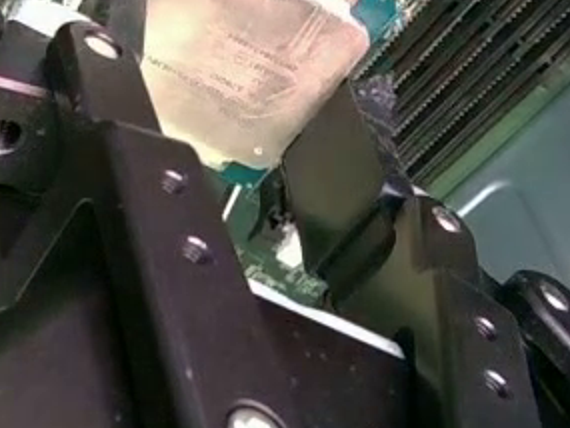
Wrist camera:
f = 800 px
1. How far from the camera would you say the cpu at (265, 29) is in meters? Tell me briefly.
0.14 m or so.
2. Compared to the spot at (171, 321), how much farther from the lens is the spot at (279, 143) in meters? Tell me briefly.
Estimated 0.09 m.
